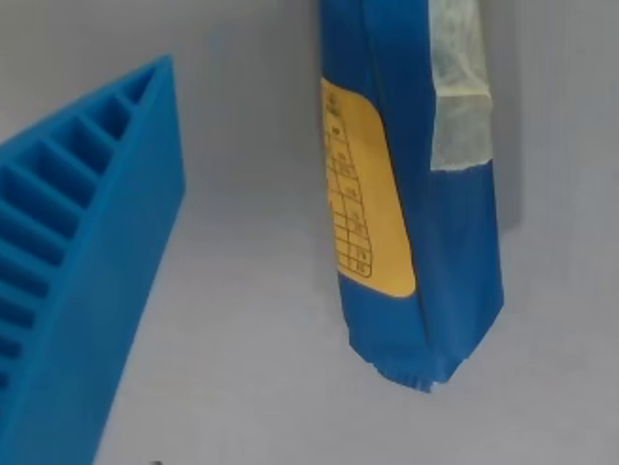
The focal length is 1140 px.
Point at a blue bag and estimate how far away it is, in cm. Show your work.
Location: (404, 68)
Edge pixels: (322, 30), (478, 17)
Size in the image = sqrt((478 - 322)**2 + (30 - 17)**2) = 157 px
Real size ~ 3.2 cm
Depth = focal length * real size / size in the image = 1140 * 3.2 / 157 = 23.2 cm
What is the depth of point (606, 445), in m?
0.299
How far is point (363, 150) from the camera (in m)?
0.234
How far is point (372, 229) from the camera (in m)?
0.243
